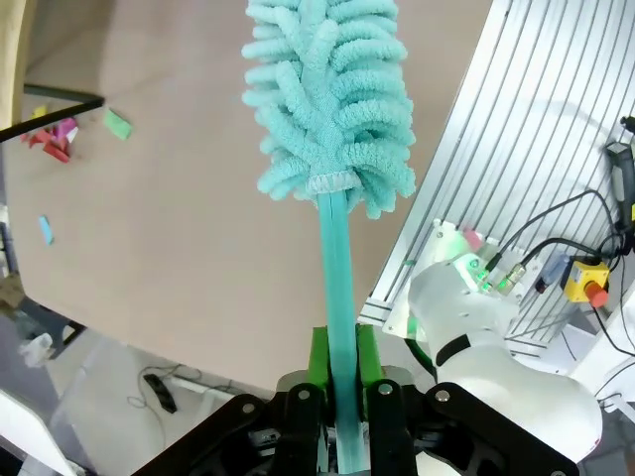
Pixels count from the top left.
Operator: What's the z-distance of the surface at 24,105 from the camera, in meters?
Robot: Around 0.360 m
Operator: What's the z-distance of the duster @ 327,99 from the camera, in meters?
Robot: Around 0.104 m
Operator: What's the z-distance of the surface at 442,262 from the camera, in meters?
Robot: Around 0.586 m
